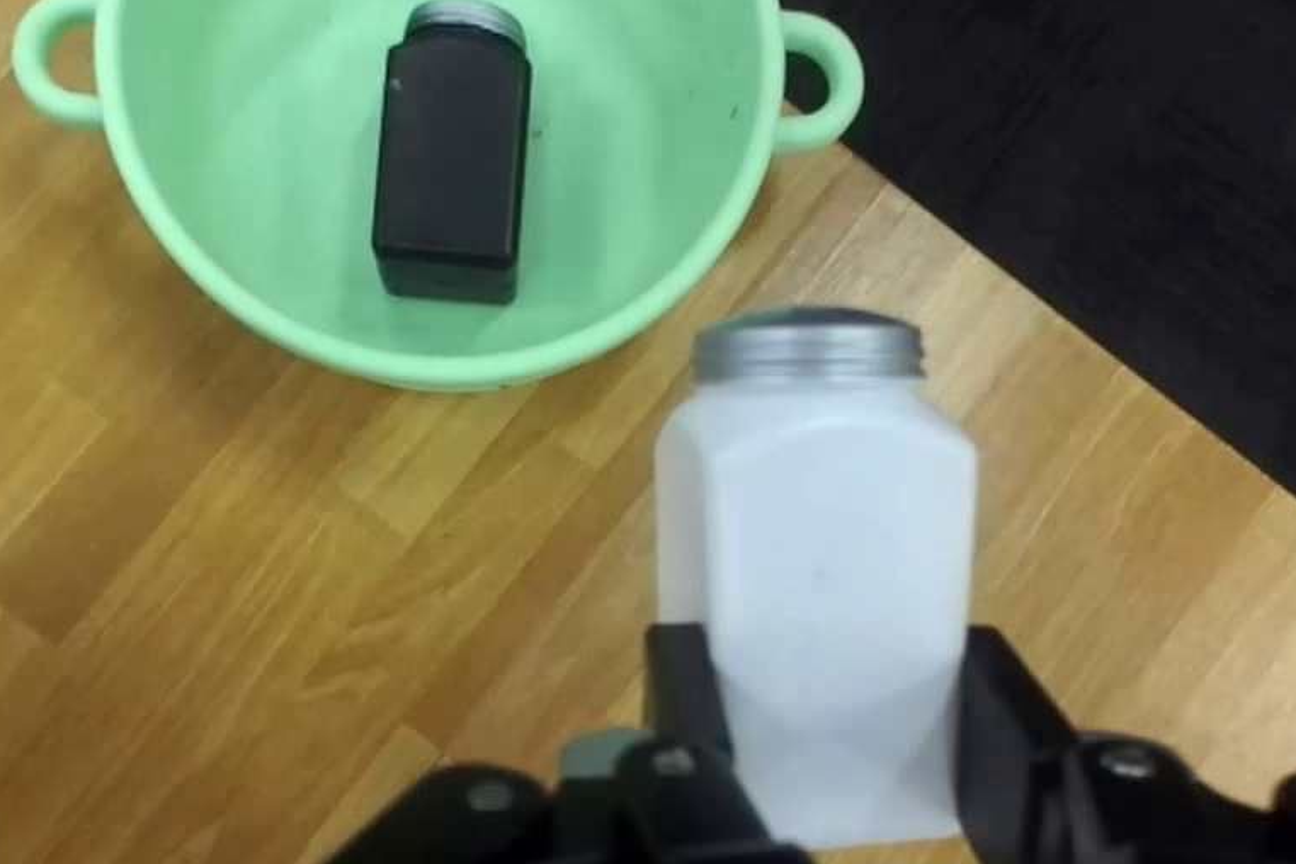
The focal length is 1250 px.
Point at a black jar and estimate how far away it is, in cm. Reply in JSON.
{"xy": [453, 153], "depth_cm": 29.9}
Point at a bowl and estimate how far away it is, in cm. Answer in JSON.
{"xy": [625, 194], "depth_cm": 34.1}
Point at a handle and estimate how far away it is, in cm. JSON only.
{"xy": [33, 58], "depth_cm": 28.8}
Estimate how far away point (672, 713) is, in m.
0.142
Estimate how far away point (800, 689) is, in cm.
15.6
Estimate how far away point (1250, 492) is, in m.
0.349
